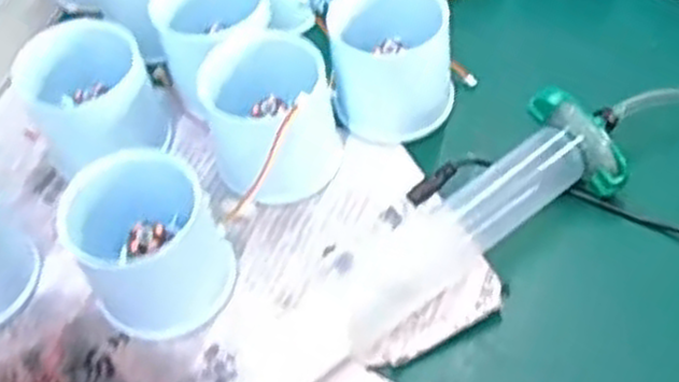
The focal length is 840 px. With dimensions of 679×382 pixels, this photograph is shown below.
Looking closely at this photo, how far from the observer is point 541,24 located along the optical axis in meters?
0.418

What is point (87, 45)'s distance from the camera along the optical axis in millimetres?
364

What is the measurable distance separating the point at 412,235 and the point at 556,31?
15.8 centimetres

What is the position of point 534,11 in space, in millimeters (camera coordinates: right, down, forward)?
(100, -92, 425)

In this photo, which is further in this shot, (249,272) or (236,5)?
(236,5)

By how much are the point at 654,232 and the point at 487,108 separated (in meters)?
0.096

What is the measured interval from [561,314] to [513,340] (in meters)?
0.022

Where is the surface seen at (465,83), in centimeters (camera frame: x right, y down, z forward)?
(5.9, -5.1, 39.2)

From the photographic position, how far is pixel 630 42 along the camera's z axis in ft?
1.321

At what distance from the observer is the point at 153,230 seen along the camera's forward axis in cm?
31.9

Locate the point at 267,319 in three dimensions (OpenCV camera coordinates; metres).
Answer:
(-0.028, 0.050, 0.327)

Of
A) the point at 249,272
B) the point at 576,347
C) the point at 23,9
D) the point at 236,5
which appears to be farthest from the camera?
the point at 23,9

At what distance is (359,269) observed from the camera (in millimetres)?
306

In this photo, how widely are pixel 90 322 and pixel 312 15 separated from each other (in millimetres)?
188

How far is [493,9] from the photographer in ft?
1.396

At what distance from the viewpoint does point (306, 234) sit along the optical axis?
1.145ft

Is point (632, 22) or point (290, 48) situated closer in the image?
point (290, 48)

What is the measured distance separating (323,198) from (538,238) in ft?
0.302

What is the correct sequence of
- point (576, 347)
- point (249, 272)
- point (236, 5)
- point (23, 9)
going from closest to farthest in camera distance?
point (576, 347), point (249, 272), point (236, 5), point (23, 9)

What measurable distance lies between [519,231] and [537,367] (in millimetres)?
60

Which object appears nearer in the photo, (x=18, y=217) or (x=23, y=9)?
(x=18, y=217)

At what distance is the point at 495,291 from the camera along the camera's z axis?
0.319 metres

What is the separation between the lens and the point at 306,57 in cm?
35.3
